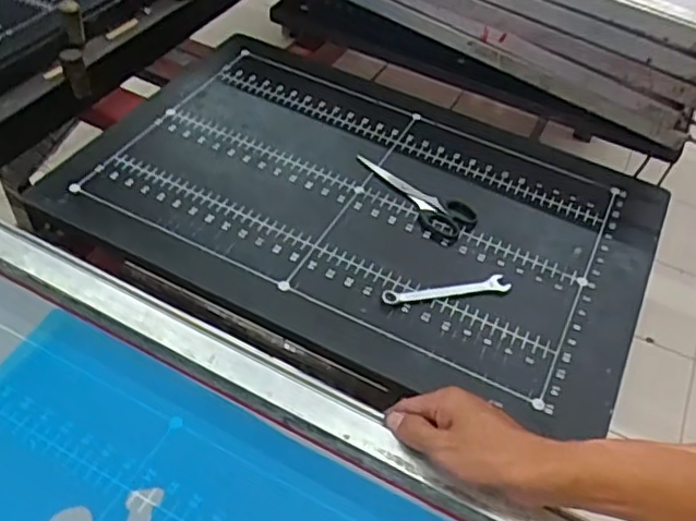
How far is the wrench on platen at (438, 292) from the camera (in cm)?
63.4
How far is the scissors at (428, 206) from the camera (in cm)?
72.7
